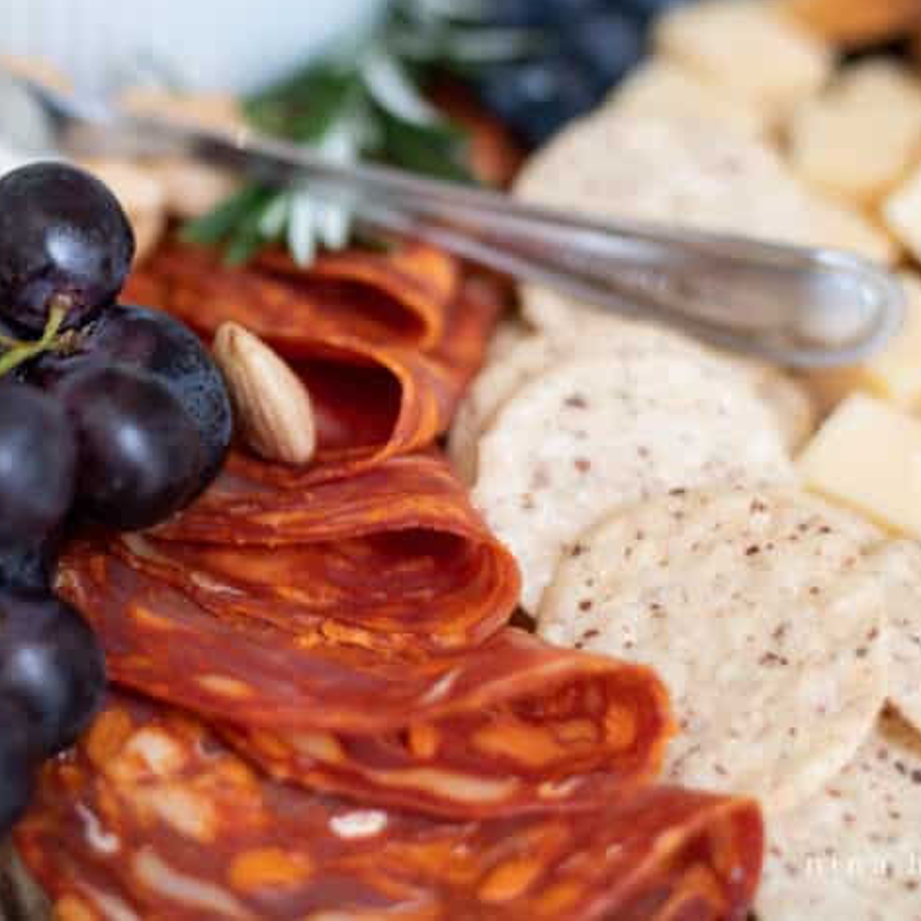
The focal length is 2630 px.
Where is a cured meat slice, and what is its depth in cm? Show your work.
Position in the image: (380, 701)
Edge pixels: (61, 593), (656, 767)
Span in pixels = sqrt((656 - 61)^2 + (767 - 593)^2) = 620 px
True span: about 6.3 cm
Depth = focal length * true span / span in pixels = 2630 * 6.3 / 620 = 26.7 cm
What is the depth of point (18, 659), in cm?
25.1
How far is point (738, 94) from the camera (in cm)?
36.3
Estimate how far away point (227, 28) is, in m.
0.363
